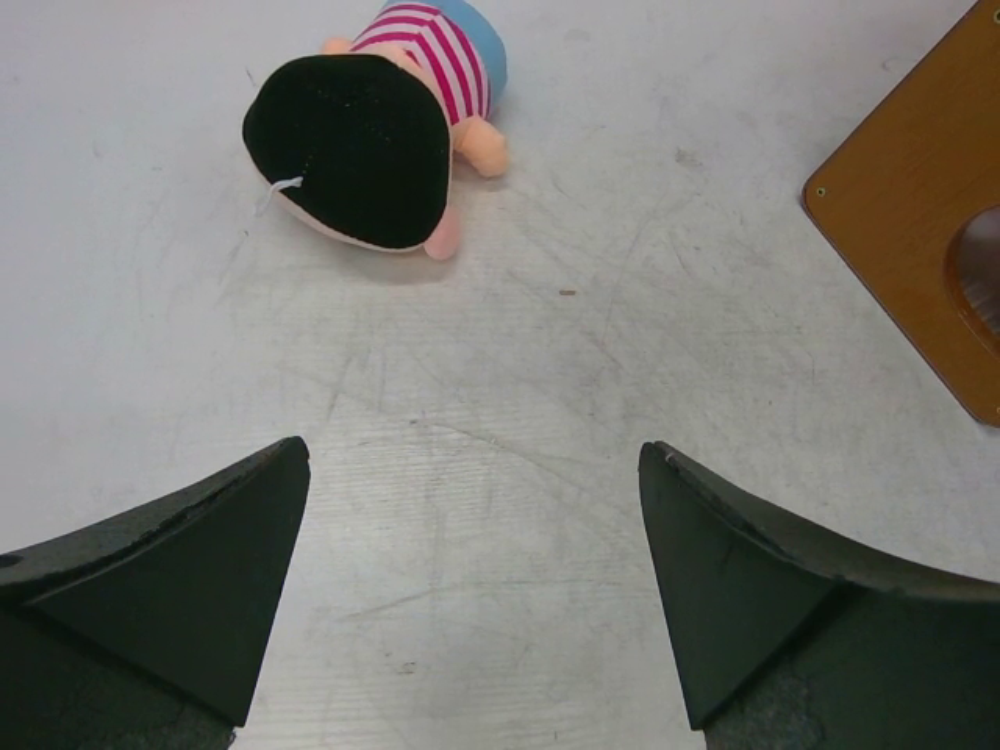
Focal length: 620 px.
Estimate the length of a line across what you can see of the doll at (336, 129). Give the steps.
Real size ≈ 13.9 cm
Endpoints: (244, 129), (494, 129)
Size in pixels = 494 - 244 = 250 px
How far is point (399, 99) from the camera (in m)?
0.306
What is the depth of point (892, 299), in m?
0.376
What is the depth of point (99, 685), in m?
0.073
